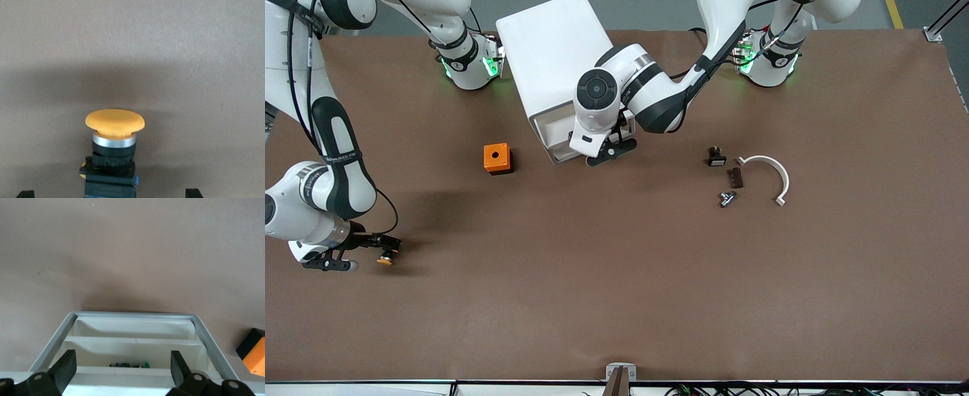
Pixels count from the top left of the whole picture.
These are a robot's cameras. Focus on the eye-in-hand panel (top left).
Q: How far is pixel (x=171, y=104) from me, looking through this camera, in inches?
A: 7.3 in
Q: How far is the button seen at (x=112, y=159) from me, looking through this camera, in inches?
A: 6.7 in
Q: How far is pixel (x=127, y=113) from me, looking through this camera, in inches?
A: 7.1 in
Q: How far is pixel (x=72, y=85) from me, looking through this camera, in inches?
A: 7.3 in
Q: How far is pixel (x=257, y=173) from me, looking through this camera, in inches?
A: 7.6 in
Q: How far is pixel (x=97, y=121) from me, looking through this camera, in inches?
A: 6.7 in
